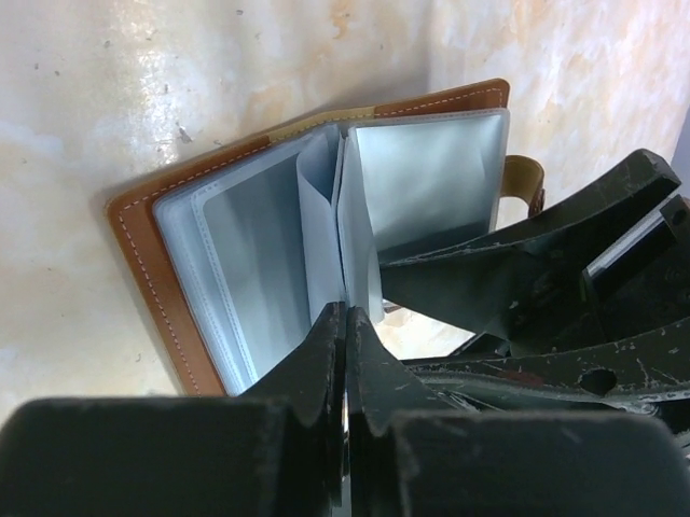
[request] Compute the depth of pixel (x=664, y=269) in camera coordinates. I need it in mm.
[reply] I'd say 155 millimetres.
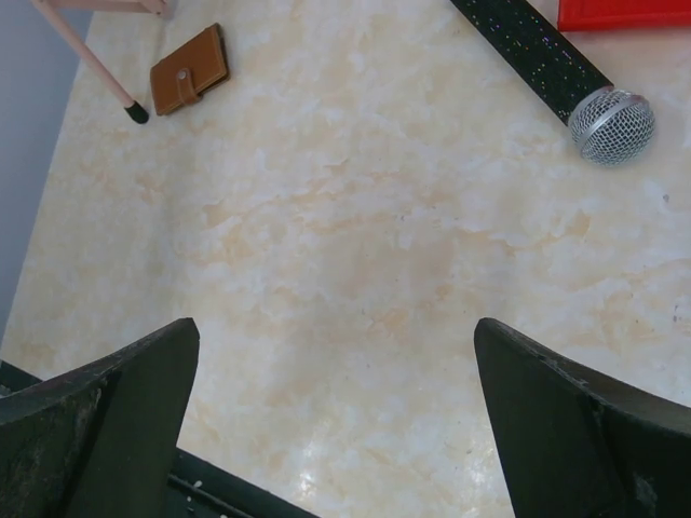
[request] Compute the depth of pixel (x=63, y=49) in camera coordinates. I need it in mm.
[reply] I'd say 698 millimetres.
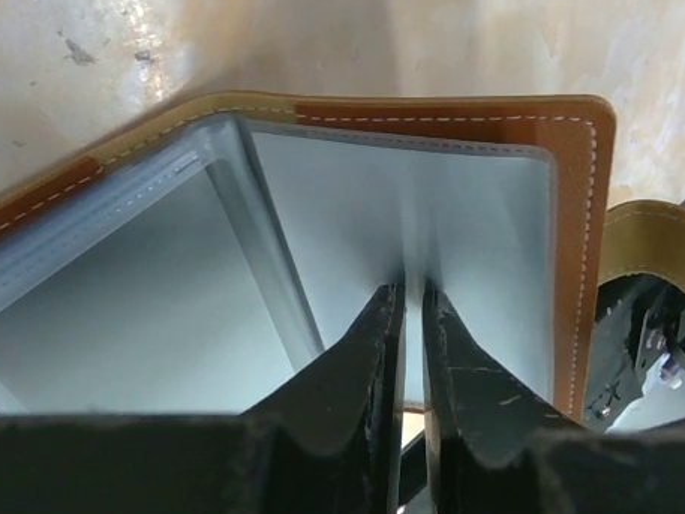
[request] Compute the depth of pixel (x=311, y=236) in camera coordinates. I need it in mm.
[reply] I'd say 146 millimetres.
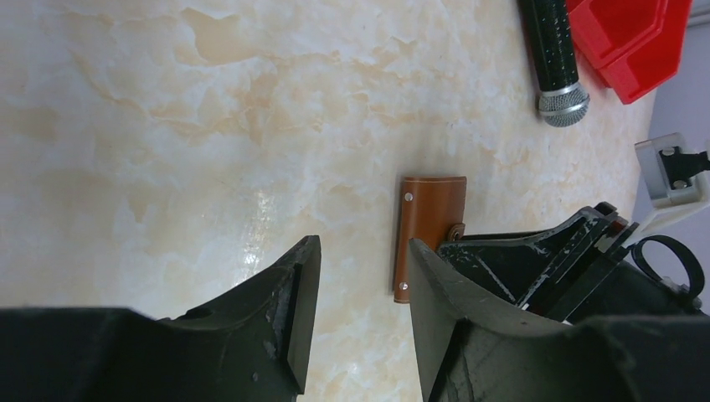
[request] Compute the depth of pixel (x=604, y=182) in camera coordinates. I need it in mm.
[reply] I'd say 581 millimetres.
